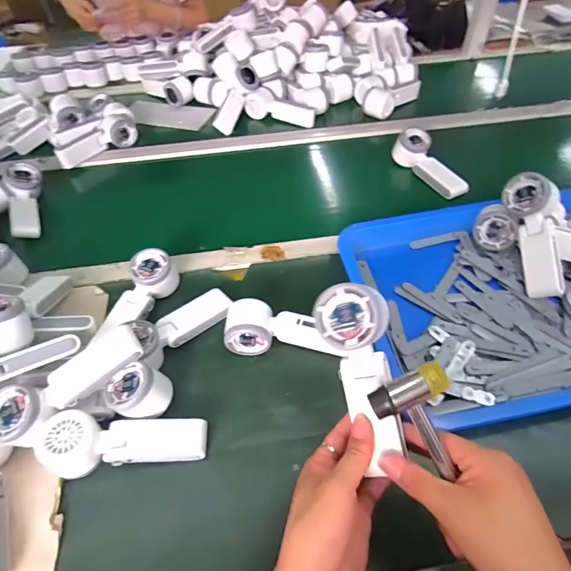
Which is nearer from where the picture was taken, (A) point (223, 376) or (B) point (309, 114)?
(A) point (223, 376)

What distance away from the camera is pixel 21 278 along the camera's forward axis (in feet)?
2.013

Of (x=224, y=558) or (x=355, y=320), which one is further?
(x=224, y=558)

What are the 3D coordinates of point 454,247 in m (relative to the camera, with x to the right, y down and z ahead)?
(0.262, -0.059, 0.612)

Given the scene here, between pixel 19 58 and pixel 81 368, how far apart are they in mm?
1256

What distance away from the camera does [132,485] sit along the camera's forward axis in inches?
16.34

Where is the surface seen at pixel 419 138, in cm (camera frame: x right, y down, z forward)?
(25.9, -28.5, 76.1)

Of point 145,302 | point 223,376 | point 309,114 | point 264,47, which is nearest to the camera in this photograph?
point 223,376

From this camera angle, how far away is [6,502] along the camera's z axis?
1.343 ft

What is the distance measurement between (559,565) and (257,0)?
124.5 centimetres

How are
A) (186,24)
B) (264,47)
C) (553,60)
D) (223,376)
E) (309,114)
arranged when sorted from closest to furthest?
(223,376) → (309,114) → (264,47) → (553,60) → (186,24)

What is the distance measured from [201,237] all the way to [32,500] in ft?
2.278

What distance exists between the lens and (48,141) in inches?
35.82

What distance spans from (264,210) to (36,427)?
2.520ft

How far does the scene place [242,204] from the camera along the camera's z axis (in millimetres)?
1045

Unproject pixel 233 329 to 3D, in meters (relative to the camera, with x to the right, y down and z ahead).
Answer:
(-0.064, 0.055, 0.487)

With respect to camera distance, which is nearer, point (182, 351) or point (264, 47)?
point (182, 351)

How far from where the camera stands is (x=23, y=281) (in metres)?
0.614

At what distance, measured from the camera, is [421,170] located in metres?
0.748

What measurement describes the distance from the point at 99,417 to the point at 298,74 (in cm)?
93.2

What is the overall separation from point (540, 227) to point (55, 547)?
0.680m

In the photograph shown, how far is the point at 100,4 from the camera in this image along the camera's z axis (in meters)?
1.335

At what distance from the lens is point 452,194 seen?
705 mm
